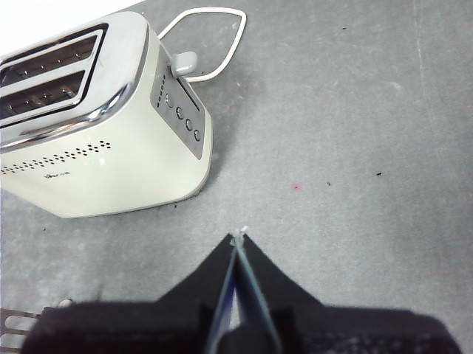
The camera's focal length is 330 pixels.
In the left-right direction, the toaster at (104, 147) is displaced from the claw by 13 cm left.
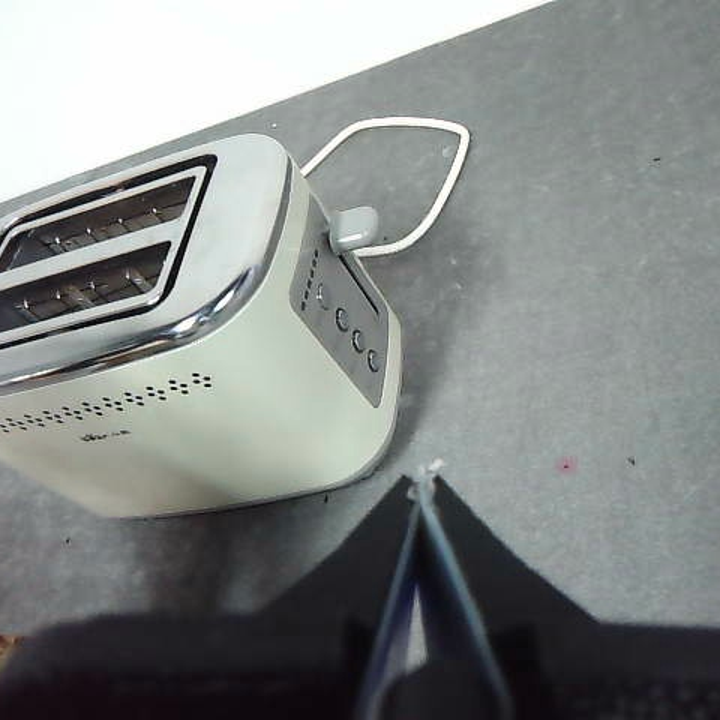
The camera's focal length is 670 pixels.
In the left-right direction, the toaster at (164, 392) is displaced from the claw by 13 cm left.
